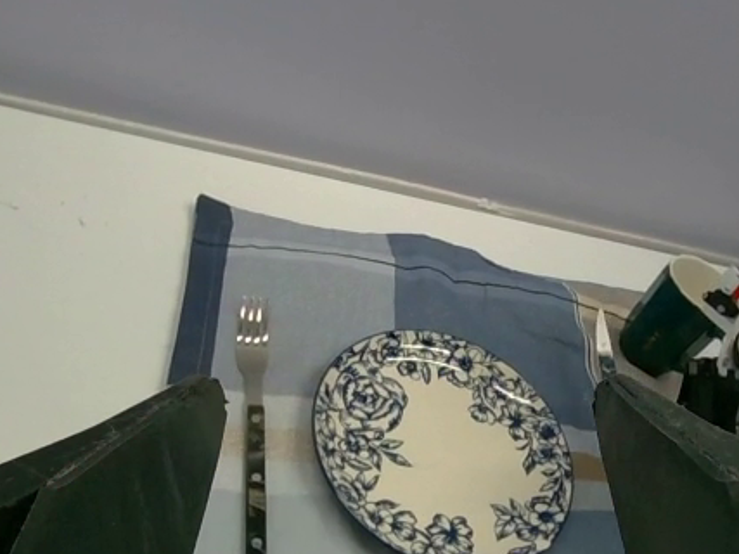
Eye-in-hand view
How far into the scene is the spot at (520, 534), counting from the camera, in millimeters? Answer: About 485 millimeters
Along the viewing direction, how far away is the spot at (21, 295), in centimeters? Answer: About 51.9 centimeters
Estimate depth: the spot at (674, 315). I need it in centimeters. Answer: About 61.7 centimeters
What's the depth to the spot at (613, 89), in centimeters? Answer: About 72.6 centimeters
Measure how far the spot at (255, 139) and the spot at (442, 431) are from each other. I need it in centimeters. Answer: About 38.9 centimeters
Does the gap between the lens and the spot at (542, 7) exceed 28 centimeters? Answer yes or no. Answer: Yes
